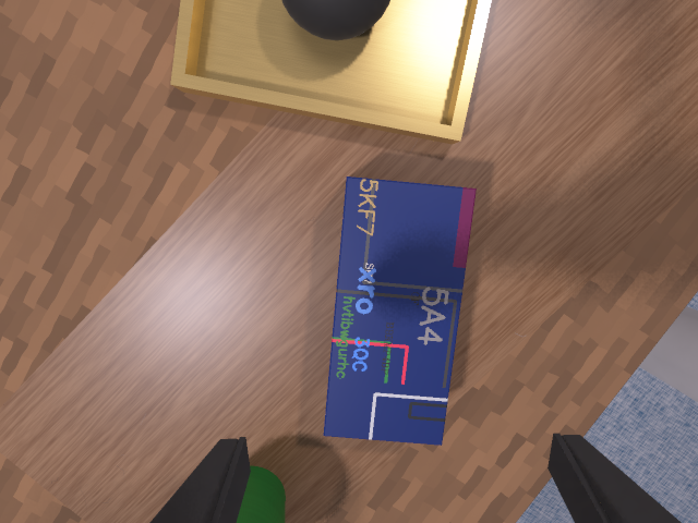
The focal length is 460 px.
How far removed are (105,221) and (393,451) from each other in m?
0.261

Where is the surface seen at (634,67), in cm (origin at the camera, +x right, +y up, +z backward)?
(18.5, 12.6, -29.5)

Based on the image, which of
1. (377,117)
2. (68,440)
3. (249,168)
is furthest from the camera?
(68,440)

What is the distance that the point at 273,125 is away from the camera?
0.982ft

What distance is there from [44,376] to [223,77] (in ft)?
0.803

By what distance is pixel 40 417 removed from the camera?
33.1cm

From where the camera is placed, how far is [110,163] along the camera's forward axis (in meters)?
0.303

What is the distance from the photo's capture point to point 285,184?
306 mm

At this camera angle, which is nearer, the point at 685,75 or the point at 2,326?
the point at 685,75

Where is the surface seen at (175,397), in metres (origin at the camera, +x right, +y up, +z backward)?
(-0.126, -0.098, -0.329)

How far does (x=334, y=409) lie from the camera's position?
10.60 inches

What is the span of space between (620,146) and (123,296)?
13.87 inches

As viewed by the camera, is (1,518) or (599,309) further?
(1,518)

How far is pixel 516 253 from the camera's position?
1.031 feet

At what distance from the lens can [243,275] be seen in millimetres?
315

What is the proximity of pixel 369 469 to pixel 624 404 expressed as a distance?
0.900 m

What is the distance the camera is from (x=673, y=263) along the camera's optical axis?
31.7 cm
